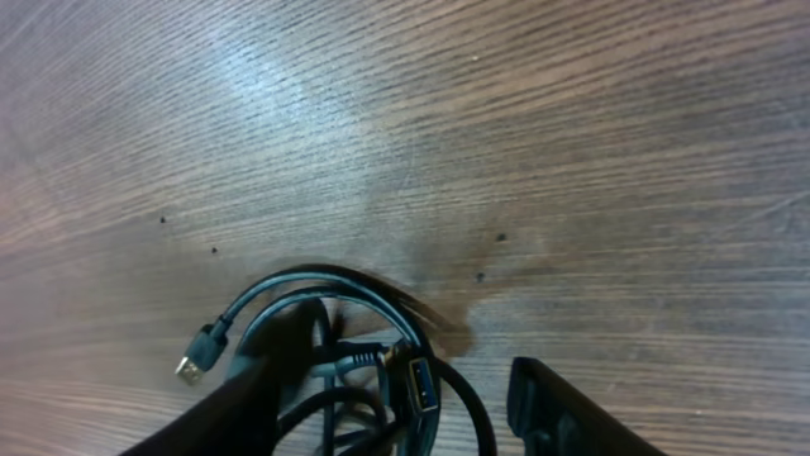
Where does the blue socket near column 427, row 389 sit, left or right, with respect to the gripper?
Right
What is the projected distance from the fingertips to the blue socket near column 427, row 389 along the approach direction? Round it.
Approx. 0.05 m
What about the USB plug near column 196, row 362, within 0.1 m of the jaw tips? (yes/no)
No
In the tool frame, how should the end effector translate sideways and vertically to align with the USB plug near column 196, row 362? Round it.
Left 0.12 m, down 0.09 m
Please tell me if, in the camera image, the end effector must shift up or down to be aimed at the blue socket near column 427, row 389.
Down
